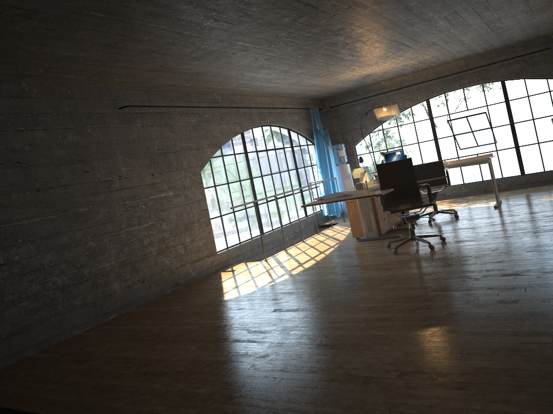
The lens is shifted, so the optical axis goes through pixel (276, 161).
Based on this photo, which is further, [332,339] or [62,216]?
[62,216]

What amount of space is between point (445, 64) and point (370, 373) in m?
7.55

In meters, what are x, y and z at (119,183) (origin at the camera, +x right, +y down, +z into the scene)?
(-1.80, 0.25, 5.45)

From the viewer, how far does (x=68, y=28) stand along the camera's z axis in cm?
352

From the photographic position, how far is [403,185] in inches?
225

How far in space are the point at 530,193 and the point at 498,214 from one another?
1.69 metres

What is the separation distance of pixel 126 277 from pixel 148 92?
232 cm

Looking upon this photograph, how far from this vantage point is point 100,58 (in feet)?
14.4

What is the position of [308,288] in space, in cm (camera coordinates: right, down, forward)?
(31, 124, 460)

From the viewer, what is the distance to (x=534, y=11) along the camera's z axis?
20.0ft

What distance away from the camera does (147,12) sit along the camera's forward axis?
11.5ft

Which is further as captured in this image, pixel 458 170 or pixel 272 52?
pixel 458 170

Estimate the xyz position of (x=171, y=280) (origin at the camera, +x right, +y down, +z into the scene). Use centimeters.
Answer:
(-129, 147, 584)

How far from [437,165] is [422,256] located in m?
2.27

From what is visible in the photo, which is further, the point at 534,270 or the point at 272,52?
the point at 272,52

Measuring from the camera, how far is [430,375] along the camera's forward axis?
2419 millimetres

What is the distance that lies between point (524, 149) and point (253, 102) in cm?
1417

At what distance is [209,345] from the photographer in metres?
3.55

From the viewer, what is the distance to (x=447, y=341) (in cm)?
278

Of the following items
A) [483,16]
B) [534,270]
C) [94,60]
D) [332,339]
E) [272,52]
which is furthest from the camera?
[483,16]

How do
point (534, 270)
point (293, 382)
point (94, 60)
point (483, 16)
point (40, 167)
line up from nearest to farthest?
point (293, 382) < point (534, 270) < point (94, 60) < point (40, 167) < point (483, 16)

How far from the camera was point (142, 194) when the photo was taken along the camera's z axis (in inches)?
225

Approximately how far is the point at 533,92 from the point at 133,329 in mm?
19282
